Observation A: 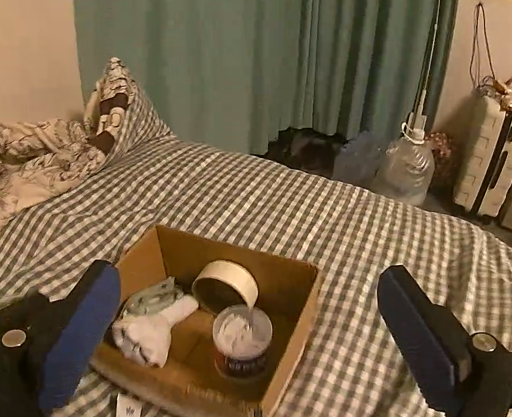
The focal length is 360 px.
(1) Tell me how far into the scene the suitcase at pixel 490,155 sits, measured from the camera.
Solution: approx. 57.6 inches
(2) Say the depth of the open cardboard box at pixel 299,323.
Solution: approx. 13.1 inches
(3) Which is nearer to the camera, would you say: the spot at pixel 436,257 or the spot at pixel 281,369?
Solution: the spot at pixel 281,369
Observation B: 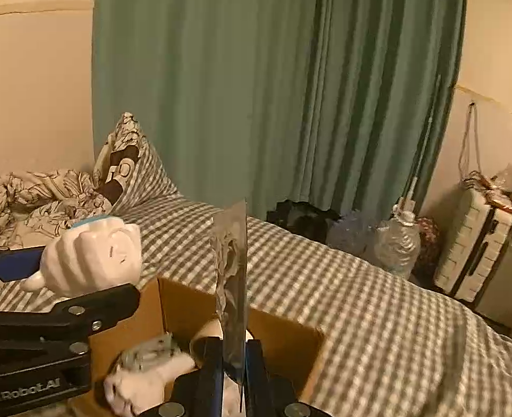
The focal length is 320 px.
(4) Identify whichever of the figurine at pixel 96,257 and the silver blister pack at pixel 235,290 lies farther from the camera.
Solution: the figurine
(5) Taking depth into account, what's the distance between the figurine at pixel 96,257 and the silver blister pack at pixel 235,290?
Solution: approx. 3.3 inches
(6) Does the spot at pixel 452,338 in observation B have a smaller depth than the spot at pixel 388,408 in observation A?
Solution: no
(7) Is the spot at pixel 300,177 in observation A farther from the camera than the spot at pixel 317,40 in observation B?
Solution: no
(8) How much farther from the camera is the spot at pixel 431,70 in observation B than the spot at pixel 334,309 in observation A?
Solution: 49.6 inches
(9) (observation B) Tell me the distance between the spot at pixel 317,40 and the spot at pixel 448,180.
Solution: approx. 48.3 inches
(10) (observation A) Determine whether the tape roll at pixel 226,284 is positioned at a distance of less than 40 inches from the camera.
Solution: yes
